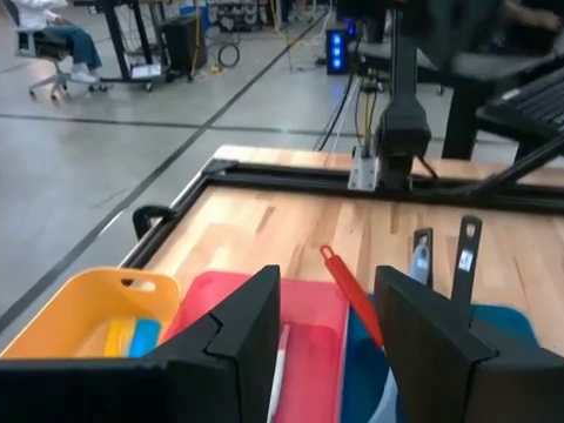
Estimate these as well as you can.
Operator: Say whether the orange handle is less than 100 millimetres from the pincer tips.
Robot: Nope
